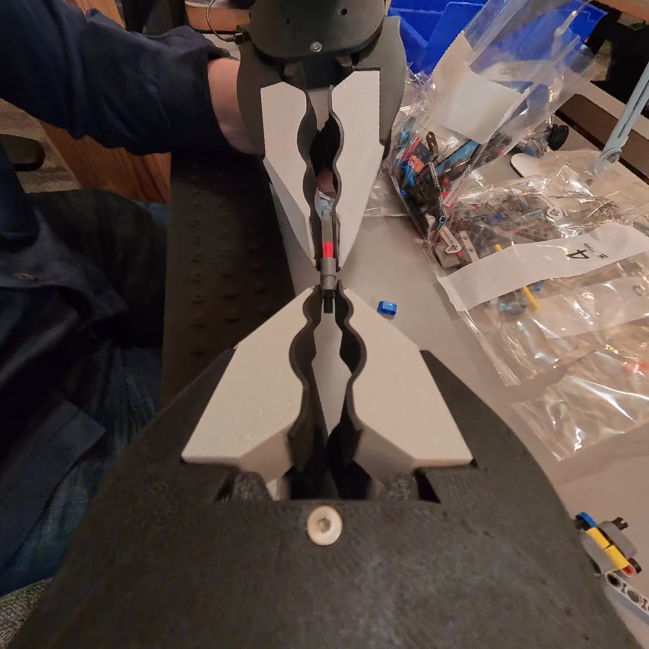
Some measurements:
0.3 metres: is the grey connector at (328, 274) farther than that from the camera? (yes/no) no
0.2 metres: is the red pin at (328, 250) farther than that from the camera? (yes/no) no
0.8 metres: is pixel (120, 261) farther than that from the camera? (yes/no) no
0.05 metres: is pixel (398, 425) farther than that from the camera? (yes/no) yes
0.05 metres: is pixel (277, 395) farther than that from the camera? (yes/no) yes
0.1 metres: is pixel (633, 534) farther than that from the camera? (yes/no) yes
